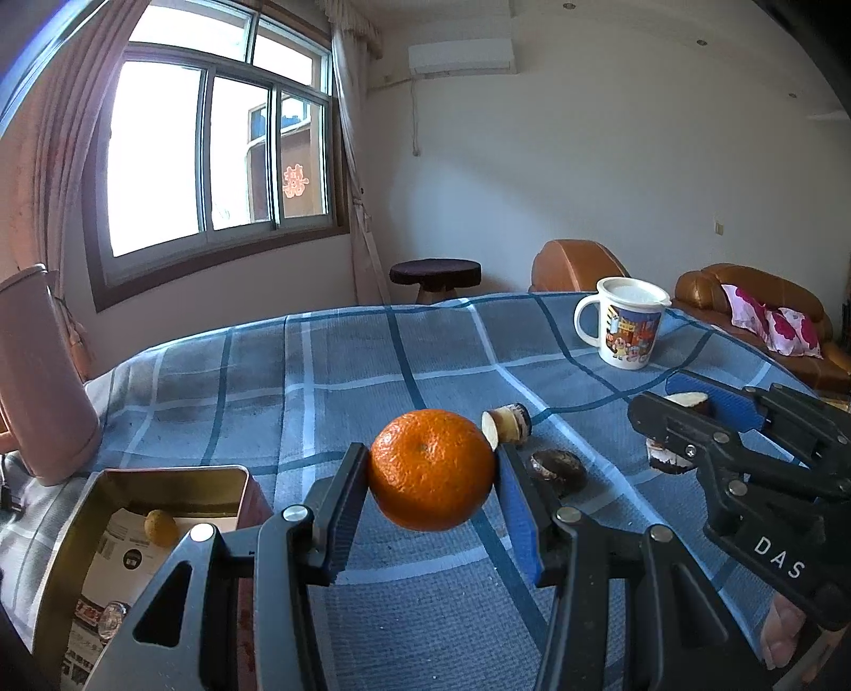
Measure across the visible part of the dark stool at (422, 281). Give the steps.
Real size ~ 57.7 cm
Endpoints: (391, 281), (480, 281)
Size in the image = 480 - 391 = 89 px
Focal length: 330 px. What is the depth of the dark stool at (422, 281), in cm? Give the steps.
Depth = focal length * real size / size in the image = 330 * 57.7 / 89 = 213.9 cm
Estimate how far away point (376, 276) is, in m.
2.382
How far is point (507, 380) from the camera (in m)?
0.341
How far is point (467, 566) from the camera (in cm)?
15.8
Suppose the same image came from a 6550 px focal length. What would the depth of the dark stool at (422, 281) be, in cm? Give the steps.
Depth = focal length * real size / size in the image = 6550 * 57.7 / 89 = 4246.5 cm
